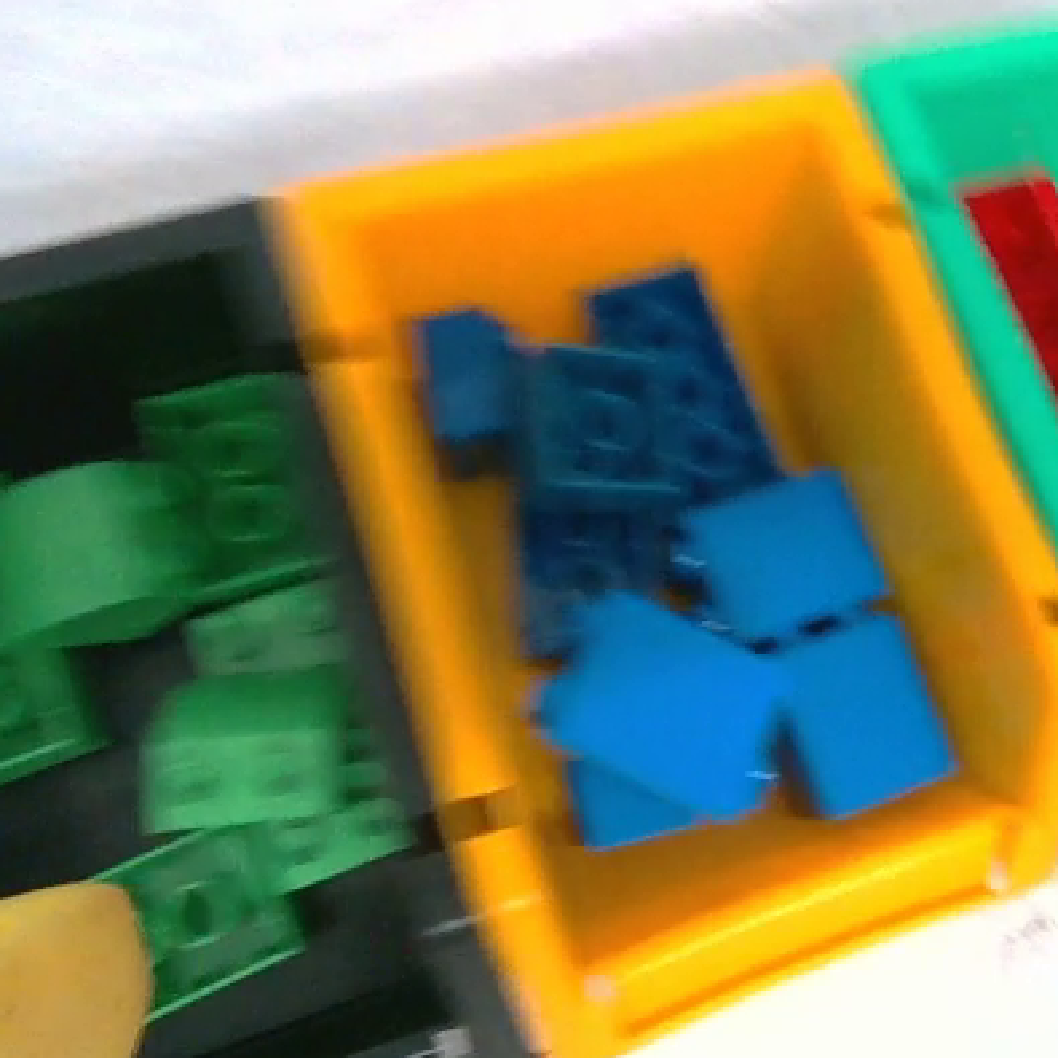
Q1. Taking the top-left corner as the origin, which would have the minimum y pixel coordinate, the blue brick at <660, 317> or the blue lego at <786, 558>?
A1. the blue brick

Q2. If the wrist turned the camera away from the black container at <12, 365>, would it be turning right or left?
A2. right

